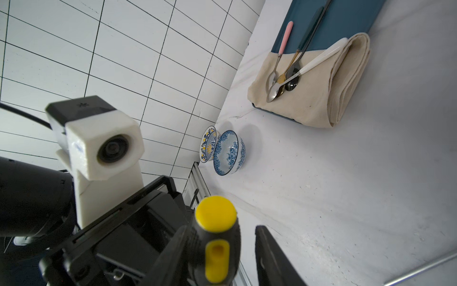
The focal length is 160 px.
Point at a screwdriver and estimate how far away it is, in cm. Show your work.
Location: (215, 236)
Edge pixels: (187, 240), (240, 240)
Apparent span = 240 - 187 = 53 px
True span: about 2.5 cm
Depth = focal length * true span / apparent span = 160 * 2.5 / 53 = 7.5 cm
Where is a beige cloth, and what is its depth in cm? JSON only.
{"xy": [315, 104], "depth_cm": 27.8}
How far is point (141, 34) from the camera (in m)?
0.503
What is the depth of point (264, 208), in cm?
35.0
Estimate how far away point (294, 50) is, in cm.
39.0
